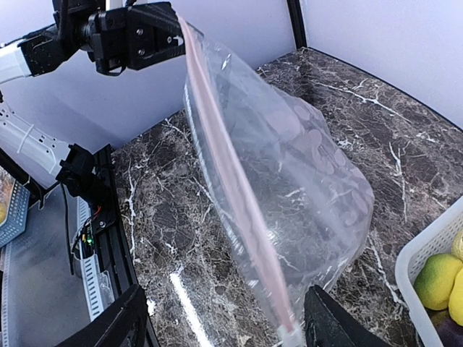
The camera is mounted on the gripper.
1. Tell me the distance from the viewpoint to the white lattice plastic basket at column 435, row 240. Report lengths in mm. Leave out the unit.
205
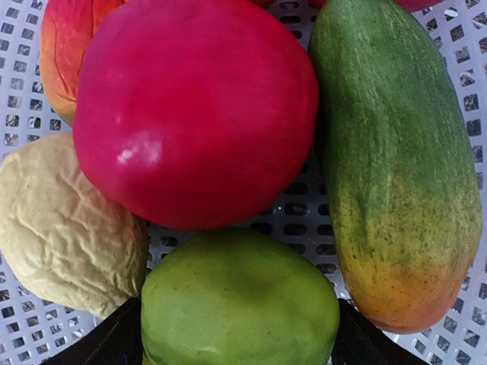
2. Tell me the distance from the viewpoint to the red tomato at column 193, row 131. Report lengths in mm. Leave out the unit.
54
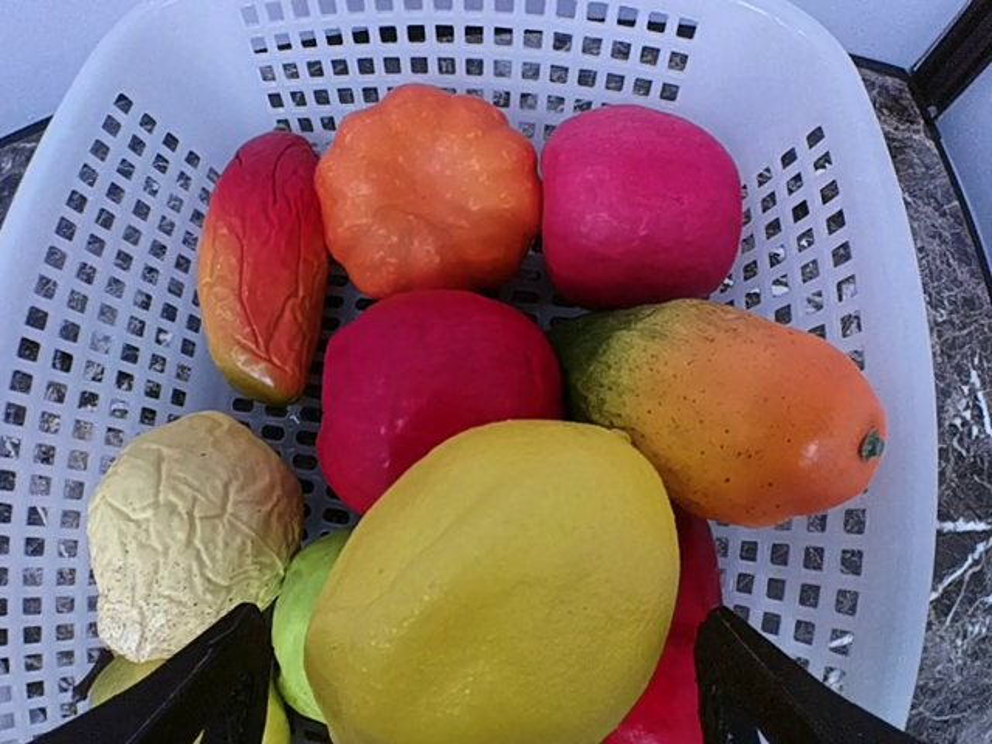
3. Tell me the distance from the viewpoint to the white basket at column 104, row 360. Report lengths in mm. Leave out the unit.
152
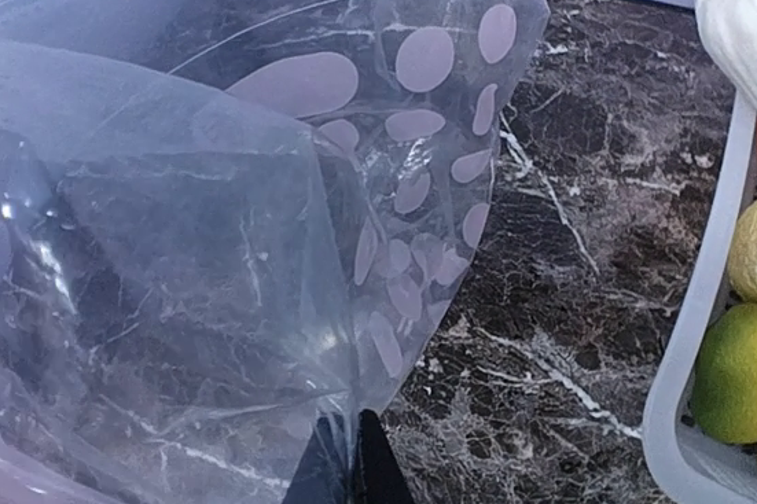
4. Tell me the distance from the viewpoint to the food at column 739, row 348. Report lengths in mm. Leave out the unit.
161
